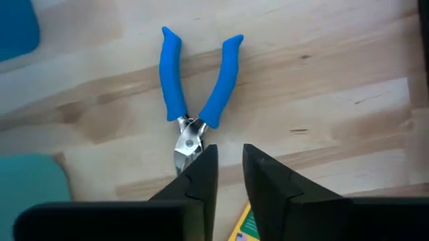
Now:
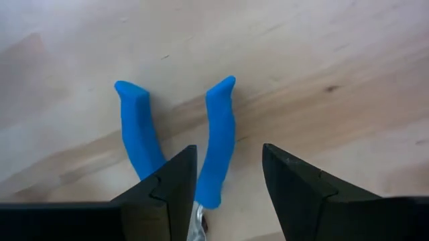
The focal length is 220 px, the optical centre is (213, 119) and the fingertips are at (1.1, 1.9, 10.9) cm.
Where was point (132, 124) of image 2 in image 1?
[167, 61]
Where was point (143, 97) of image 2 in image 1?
[178, 41]
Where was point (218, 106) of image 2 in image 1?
[229, 54]
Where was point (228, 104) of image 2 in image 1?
[236, 54]
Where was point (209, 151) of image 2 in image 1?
[215, 88]
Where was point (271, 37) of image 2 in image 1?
[271, 16]
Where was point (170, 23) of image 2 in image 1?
out of view
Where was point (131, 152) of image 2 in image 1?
[163, 83]
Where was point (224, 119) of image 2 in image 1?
[231, 64]
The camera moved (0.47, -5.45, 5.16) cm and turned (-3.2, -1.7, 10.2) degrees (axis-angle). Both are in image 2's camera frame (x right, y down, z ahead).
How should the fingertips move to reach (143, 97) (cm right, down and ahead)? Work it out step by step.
In image 1: (178, 41)
Lens distortion: small
With the camera's turn undone = (178, 41) rotated by (3.2, 1.7, -10.2) degrees = (169, 34)
Shift in y = 34 − 97 = -63 px
Pixels from centre = 34 − 119 = -85 px
Depth = (focal length × move down − pixels from centre × move ahead) ÷ shift = (220 × (-5.45) − (-85) × 5.16) ÷ (-63) = (-1199 − (-438.6)) ÷ (-63) = -760.4 ÷ (-63) = 12.1 cm
Right of the camera = (x − centre x) × depth ÷ focal length = (143 − 213) × 12.1 ÷ 220 = -3.9 cm
Down from the camera = (y − centre y) × depth ÷ focal length = (97 − 119) × 12.1 ÷ 220 = -1.2 cm
From the fingertips = (right, down, depth) − fingertips = (-3.9, -1.2, 12.1) − (1.1, 1.9, 10.9) = (-5.0, -3.1, 1.2) cm
Between the fingers? no
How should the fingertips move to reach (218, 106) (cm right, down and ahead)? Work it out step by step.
In image 1: (229, 54)
Lens distortion: small
With the camera's turn undone = (229, 54) rotated by (3.2, 1.7, -10.2) degrees = (223, 38)
Shift in y = 38 − 106 = -68 px
Pixels from centre = 38 − 119 = -81 px
Depth = (focal length × move down − pixels from centre × move ahead) ÷ shift = (220 × (-5.45) − (-81) × 5.16) ÷ (-68) = (-1199 − (-417.96)) ÷ (-68) = -781.04 ÷ (-68) = 11.5 cm
Right of the camera = (x − centre x) × depth ÷ focal length = (218 − 213) × 11.5 ÷ 220 = 0.3 cm
Down from the camera = (y − centre y) × depth ÷ focal length = (106 − 119) × 11.5 ÷ 220 = -0.7 cm
From the fingertips = (right, down, depth) − fingertips = (0.3, -0.7, 11.5) − (1.1, 1.9, 10.9) = (-0.8, -2.6, 0.6) cm
Between the fingers? no
